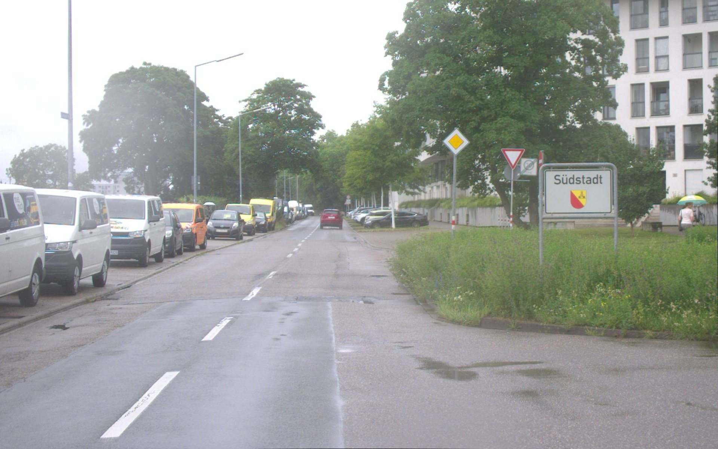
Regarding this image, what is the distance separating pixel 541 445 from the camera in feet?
26.9

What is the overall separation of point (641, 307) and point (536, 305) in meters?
1.53

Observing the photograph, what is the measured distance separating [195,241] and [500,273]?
28833 millimetres

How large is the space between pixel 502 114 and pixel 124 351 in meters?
41.7

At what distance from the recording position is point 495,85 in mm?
54890

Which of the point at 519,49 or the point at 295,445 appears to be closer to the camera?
the point at 295,445

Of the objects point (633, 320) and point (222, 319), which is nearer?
point (633, 320)

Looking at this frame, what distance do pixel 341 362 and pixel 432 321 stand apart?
5.49 meters

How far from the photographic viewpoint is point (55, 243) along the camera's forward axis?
70.5ft

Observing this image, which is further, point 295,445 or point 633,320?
point 633,320

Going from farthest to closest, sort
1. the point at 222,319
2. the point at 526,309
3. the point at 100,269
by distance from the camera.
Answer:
the point at 100,269
the point at 222,319
the point at 526,309

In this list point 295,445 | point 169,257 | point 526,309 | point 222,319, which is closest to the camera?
point 295,445

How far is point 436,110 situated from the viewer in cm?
5416

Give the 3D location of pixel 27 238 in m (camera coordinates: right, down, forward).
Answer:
(-5.07, 0.29, 19.71)

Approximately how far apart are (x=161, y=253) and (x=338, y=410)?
87.8 ft

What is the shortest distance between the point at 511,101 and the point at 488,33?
10.1 feet

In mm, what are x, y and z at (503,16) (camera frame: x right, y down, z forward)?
(6377, -8777, 55620)

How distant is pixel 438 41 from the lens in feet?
185

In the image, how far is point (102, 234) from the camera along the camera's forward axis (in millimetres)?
25182

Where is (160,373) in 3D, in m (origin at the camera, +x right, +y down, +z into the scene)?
(-1.79, 1.40, 11.74)

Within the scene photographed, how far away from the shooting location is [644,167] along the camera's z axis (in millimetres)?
52881

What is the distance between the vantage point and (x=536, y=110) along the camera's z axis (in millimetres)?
54105

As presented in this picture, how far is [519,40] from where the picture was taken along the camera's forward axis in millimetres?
54981
